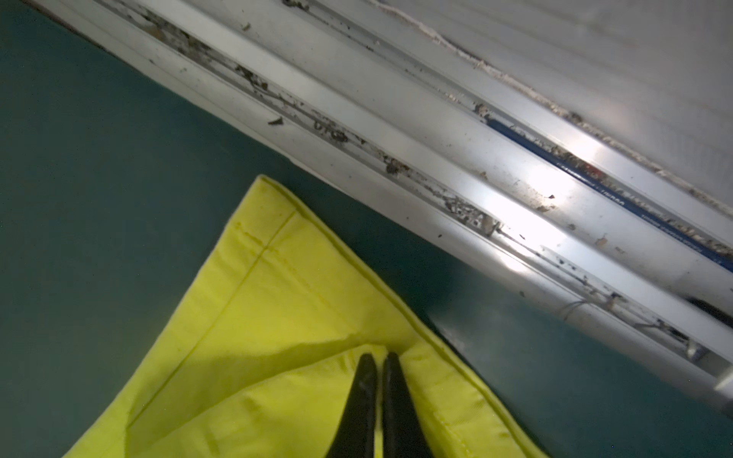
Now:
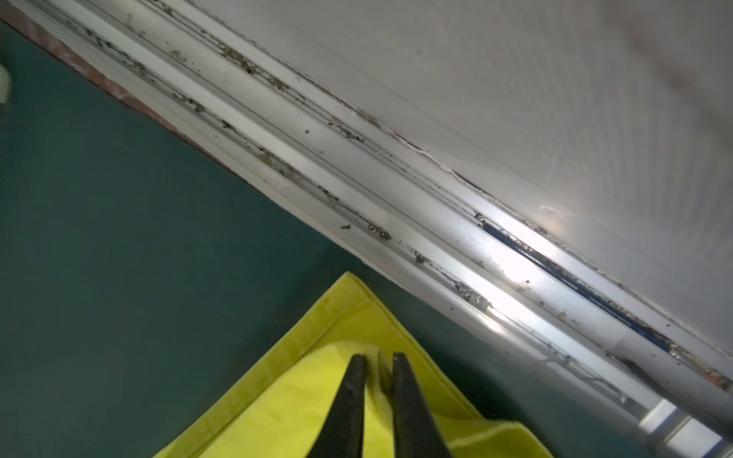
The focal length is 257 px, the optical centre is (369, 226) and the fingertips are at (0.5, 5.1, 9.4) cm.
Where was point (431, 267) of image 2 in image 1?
[410, 179]
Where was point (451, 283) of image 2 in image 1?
[440, 200]
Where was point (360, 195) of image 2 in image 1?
[301, 82]
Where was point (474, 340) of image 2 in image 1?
[474, 275]
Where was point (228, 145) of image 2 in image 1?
[94, 11]
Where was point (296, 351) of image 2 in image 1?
[212, 306]
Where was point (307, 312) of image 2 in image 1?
[215, 246]
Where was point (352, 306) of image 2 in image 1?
[277, 231]
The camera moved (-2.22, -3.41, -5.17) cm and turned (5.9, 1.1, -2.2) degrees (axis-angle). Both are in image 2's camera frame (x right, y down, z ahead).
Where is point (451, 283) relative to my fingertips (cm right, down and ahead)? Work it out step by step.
Same point in image 1: (440, 200)
Lens distortion: small, but non-square pixels can throw off triangulation
Depth by eye: about 15.2 cm
Right of the camera: about 4.9 cm
Down from the camera: about 3.1 cm
Offset = (right, down, depth) - fingertips = (4.9, 3.1, 15.2) - (0.5, 5.1, 9.4) = (4.4, -2.0, 5.8) cm
Would closing now pinch that exact spot? no
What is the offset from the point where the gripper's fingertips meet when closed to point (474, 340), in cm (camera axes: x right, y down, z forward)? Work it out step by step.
Same point in image 1: (474, 275)
Lens distortion: small, but non-square pixels can throw off triangulation
Depth by eye: about 15.1 cm
Right of the camera: about 6.2 cm
Down from the camera: about 6.3 cm
Offset = (right, down, depth) - fingertips = (6.2, 6.3, 15.1) - (0.5, 5.1, 9.4) = (5.7, 1.2, 5.7) cm
Would closing now pinch that exact spot? no
